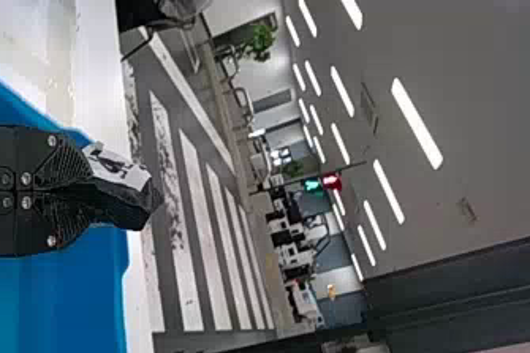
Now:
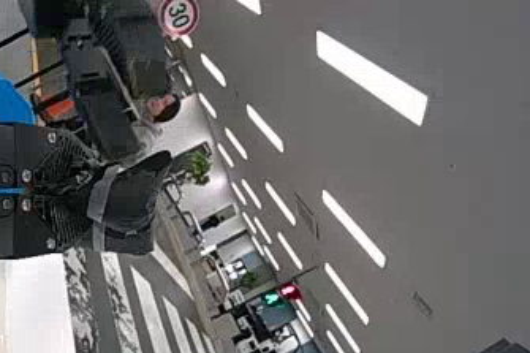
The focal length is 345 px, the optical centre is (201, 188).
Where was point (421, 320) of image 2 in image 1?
[460, 226]
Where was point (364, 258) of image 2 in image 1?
[419, 157]
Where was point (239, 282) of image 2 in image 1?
[282, 168]
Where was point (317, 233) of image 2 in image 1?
[374, 127]
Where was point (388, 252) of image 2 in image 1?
[447, 154]
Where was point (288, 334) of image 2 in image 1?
[320, 223]
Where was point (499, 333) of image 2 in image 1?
out of view
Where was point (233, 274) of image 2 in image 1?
[277, 160]
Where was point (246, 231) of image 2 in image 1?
[298, 120]
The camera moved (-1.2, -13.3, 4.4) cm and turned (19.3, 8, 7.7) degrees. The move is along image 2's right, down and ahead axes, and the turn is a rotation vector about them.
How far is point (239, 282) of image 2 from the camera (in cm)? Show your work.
Match in image 1: (282, 168)
Lens distortion: small
Without the rotation = (282, 168) rotated by (-19.3, -8, -7.7) degrees = (239, 278)
Disparity in y = 278 - 282 = -4 px, too small to triangulate
Depth: about 923.7 cm
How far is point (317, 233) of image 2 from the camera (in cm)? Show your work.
Match in image 1: (374, 127)
Lens distortion: small
Without the rotation = (374, 127) rotated by (-19.3, -8, -7.7) degrees = (314, 226)
Disparity in y = 226 - 233 = -7 px, too small to triangulate
Depth: about 614.4 cm
